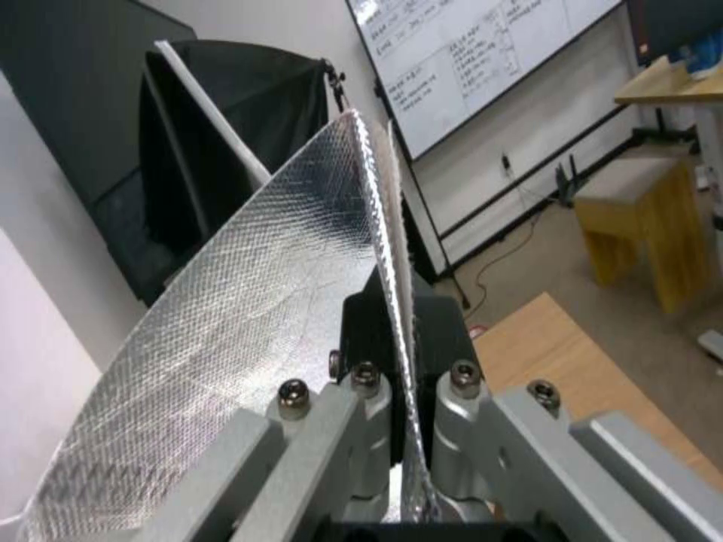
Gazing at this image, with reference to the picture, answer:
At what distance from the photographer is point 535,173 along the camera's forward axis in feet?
8.439

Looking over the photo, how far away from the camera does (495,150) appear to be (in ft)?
8.370

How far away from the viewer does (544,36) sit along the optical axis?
85.38 inches

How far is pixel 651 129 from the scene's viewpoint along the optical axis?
8.029ft

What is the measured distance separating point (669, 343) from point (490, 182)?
138.6 cm

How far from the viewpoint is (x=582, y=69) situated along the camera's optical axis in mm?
2405

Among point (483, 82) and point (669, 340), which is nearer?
point (669, 340)

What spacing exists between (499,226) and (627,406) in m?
2.311

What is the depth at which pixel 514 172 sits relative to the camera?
258.3 cm

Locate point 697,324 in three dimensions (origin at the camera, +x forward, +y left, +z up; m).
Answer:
(1.449, -1.317, -0.146)

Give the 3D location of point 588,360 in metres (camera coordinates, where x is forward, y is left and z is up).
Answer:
(0.577, -0.352, -0.101)

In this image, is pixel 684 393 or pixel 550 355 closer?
pixel 550 355

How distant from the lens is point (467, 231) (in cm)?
268.6

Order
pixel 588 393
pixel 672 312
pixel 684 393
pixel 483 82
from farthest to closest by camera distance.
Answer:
pixel 483 82 > pixel 672 312 > pixel 684 393 > pixel 588 393

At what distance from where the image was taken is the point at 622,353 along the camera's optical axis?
1.555m

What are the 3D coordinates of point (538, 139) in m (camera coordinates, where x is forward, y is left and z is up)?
(2.524, -1.197, 0.709)

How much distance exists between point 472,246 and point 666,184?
4.364 feet

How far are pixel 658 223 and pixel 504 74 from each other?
1.128 meters

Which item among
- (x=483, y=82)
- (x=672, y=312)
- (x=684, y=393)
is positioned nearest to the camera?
(x=684, y=393)

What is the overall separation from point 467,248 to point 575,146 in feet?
2.916

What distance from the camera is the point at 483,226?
8.776 feet

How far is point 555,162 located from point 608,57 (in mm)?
571
